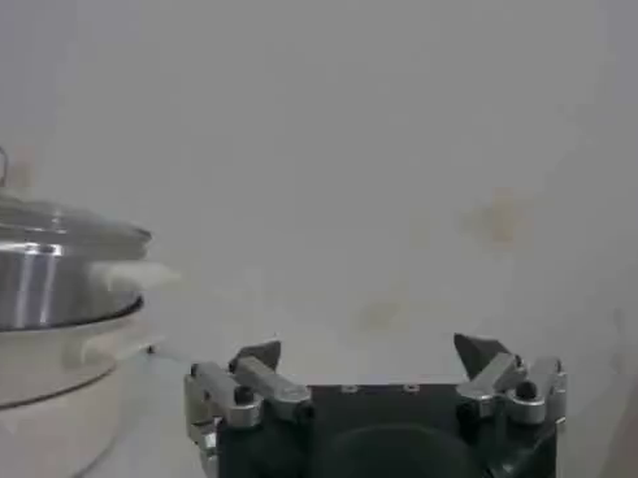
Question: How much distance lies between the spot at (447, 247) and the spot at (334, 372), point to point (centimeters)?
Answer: Roughly 26.9 centimeters.

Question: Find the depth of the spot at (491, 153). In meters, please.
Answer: Roughly 0.631 meters.

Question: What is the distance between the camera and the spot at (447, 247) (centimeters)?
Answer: I'd say 64.6 centimeters.

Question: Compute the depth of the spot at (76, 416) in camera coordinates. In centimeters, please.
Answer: Looks like 36.9 centimeters.

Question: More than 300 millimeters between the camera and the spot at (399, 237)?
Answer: Yes

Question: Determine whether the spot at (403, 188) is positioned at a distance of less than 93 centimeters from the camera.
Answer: Yes

